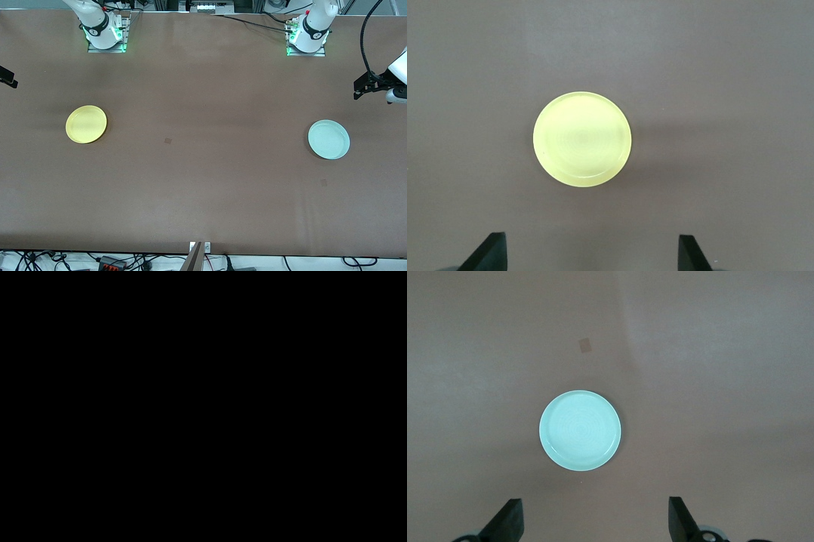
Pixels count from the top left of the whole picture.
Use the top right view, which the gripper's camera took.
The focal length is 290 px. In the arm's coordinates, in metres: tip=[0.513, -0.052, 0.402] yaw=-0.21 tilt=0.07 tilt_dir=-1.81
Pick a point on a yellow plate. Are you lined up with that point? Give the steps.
Yellow plate: at (583, 139)
Where the gripper would land: (606, 126)
Offset right in the picture ≈ -0.047 m
Offset up in the picture ≈ -0.025 m
Picture right, in the arm's axes = (cos(yaw), sin(yaw)) = (cos(-0.21), sin(-0.21)) = (0.978, -0.208)
Picture up, in the arm's axes = (-sin(yaw), cos(yaw)) = (0.208, 0.978)
Move = offset right × picture right + offset up × picture up = -0.047 × (0.978, -0.208) + (-0.025) × (0.208, 0.978) = (-0.051, -0.015) m
New position = tip + move = (0.513, -0.052) + (-0.051, -0.015) = (0.462, -0.067) m
Distance to move = √((-0.051)² + (-0.015)²) = 0.053 m
Lined up (within 0.02 m)? 0.053 ≥ 0.02, so no
